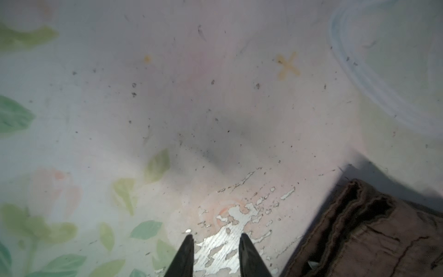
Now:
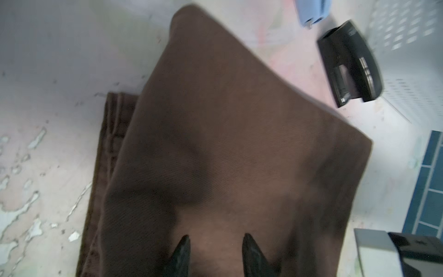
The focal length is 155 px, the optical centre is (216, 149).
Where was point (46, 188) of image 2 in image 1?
[275, 229]
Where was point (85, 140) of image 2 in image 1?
[309, 203]
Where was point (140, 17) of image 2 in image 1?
[381, 121]
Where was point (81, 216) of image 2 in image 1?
[283, 257]
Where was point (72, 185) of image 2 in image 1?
[289, 232]
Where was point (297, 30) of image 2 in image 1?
out of view
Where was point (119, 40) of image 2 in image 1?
[360, 136]
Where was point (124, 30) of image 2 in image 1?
[366, 130]
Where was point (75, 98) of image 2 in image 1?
[317, 172]
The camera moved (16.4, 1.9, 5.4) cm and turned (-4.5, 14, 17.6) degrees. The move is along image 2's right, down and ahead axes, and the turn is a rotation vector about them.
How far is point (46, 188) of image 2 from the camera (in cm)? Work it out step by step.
Match in image 1: (275, 229)
Lens distortion: small, but non-square pixels can throw off triangulation
Estimated depth ≈ 11.5 cm
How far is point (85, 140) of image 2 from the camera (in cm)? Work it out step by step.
Match in image 1: (309, 203)
Lens distortion: small
Corrected for the turn = (309, 203) rotated by (4.5, -14, -17.6) degrees = (271, 163)
Shift in x = 271 − 85 = 186 px
Pixels from centre = 271 − 216 = 55 px
Depth = (focal length × move right − pixels from centre × move ahead) / shift = (155 × 16.4 − 55 × 5.4) / 186 = (2542 − 297) / 186 = 2245 / 186 = 12.1 cm
